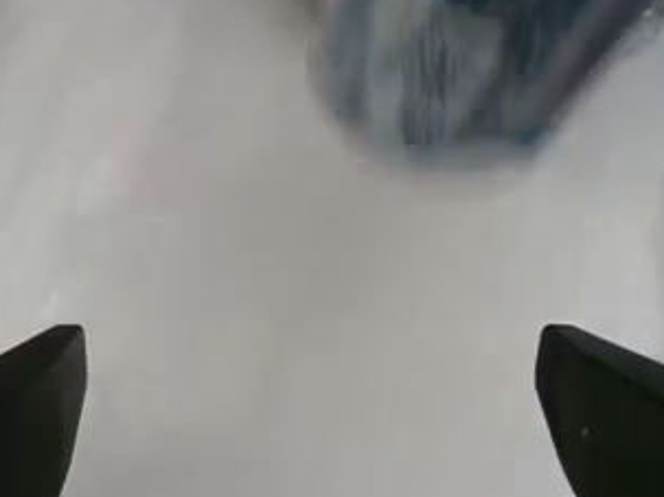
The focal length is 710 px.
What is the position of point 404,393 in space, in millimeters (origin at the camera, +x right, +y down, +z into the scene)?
(24, 51, 257)

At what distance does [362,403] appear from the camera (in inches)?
9.82

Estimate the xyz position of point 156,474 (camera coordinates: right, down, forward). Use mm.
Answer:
(-55, 70, 217)

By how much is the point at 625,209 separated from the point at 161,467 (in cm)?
21.9

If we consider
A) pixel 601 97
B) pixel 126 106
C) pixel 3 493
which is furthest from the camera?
pixel 601 97

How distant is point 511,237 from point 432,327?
0.053 meters

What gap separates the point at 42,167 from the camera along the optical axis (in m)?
0.226

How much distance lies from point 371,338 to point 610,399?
16.7cm

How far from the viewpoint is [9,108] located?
0.744 feet

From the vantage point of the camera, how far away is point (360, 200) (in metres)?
0.269

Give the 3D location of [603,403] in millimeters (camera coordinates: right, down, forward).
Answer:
(33, 19, 93)

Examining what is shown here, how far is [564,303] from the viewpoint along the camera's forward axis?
29.2 centimetres

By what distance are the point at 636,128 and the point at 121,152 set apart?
227 mm

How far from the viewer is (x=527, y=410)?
0.273 meters

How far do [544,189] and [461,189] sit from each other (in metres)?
0.039

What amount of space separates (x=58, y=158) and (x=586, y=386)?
188 millimetres

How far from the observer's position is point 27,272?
216 mm

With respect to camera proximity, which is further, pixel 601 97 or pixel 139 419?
pixel 601 97

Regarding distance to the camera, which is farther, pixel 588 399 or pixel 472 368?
pixel 472 368

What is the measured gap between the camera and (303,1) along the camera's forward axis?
0.922 ft

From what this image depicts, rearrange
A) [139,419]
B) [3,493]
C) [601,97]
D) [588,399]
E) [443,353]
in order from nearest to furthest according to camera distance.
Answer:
[3,493]
[588,399]
[139,419]
[443,353]
[601,97]

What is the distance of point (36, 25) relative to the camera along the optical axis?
0.777 ft

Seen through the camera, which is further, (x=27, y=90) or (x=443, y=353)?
(x=443, y=353)
